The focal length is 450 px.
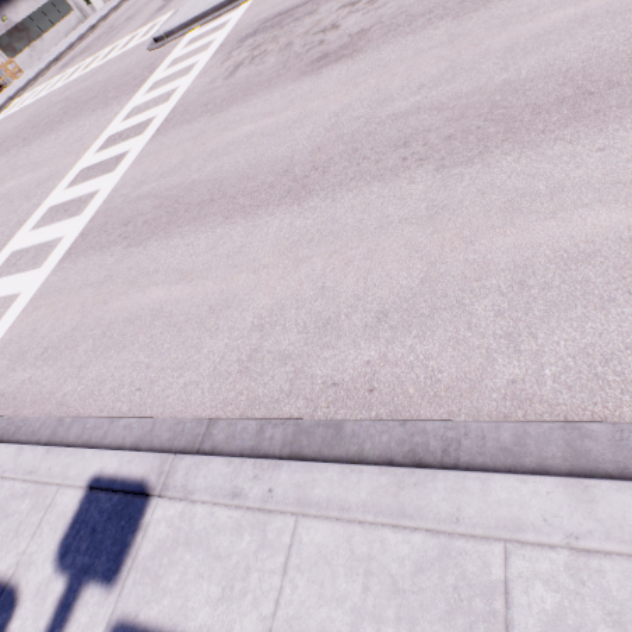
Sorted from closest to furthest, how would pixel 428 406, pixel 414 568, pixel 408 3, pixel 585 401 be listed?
pixel 414 568
pixel 585 401
pixel 428 406
pixel 408 3

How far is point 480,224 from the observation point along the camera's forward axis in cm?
397

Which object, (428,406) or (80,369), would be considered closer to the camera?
(428,406)

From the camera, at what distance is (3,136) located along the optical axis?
67.9ft

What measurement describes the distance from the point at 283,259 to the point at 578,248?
116 inches

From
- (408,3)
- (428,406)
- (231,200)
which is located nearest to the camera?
(428,406)

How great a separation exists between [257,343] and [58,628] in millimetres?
2546

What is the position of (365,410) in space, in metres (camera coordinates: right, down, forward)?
(0.39, 0.71, 3.41)

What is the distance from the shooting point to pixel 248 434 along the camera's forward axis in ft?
12.2

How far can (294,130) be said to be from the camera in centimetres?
698

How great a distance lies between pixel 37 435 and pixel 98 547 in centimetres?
220

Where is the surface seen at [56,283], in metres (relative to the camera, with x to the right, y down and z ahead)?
(-4.29, -0.56, 7.66)

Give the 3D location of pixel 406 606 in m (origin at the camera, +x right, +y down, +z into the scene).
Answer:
(0.47, 1.48, 2.31)

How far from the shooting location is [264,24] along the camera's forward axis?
11.8m

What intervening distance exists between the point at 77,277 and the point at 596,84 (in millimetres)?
7540

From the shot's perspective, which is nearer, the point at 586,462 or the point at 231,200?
the point at 586,462

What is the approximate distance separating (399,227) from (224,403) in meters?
2.41

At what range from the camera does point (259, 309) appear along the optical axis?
4.73 meters

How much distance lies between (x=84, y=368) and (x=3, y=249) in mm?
6425

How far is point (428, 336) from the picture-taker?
3529 millimetres

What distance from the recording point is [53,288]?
7.57 meters

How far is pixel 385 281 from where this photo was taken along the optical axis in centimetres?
411

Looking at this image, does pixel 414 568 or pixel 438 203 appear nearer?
pixel 414 568
